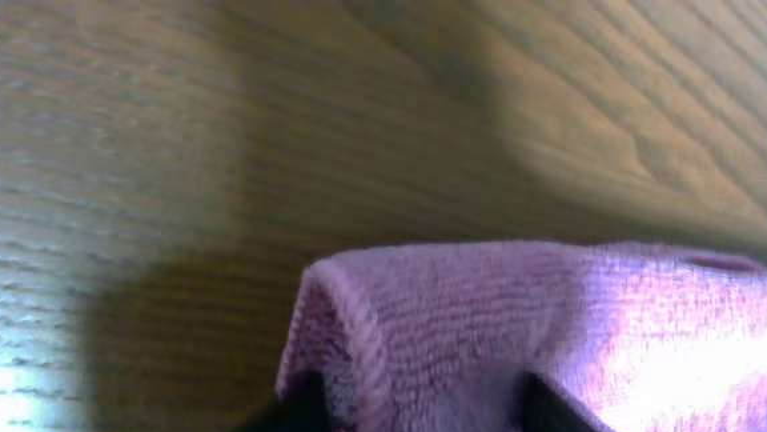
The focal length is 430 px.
how far from the cloth at (681, 342) are the gripper tips right now -> Looks like 9 cm.
